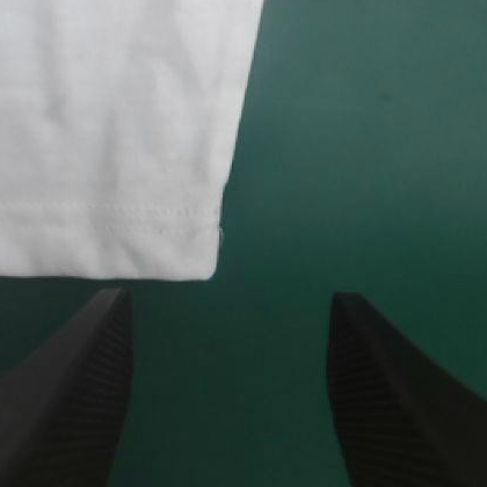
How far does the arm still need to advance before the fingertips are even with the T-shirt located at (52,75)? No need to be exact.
2 in
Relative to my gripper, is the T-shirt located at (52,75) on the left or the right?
Left
